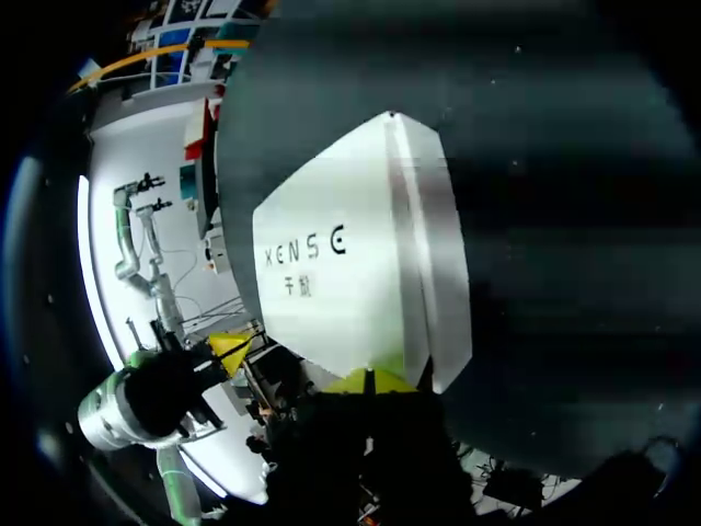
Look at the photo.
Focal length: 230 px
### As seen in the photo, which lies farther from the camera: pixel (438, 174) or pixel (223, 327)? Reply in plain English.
Pixel (223, 327) is more distant.

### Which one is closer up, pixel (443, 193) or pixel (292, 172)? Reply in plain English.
It looks like pixel (443, 193) is nearer.

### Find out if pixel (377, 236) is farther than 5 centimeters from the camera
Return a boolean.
True

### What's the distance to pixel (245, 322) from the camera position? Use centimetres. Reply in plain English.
It's about 167 centimeters away.

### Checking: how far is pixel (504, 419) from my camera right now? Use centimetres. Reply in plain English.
12 centimeters or so.

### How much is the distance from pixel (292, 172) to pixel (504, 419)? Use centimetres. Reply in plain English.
roughly 31 centimeters

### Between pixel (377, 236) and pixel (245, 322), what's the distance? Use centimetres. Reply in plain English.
It's about 190 centimeters.

